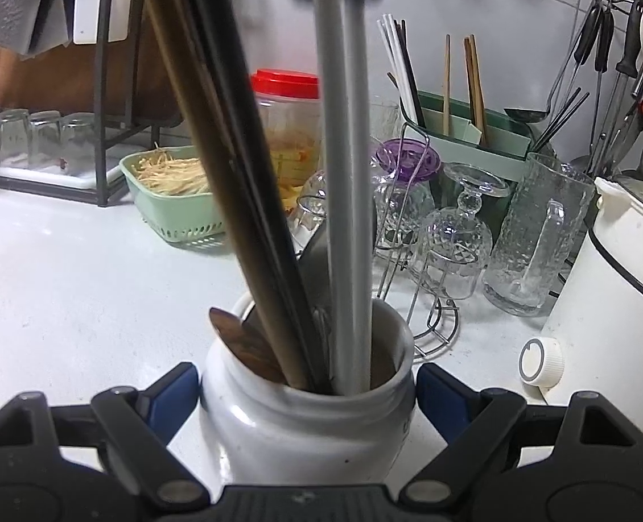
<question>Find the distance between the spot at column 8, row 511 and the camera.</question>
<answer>0.041 m</answer>
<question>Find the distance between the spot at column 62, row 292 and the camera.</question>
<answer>0.309 m</answer>
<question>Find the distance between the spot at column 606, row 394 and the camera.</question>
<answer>0.241 m</answer>
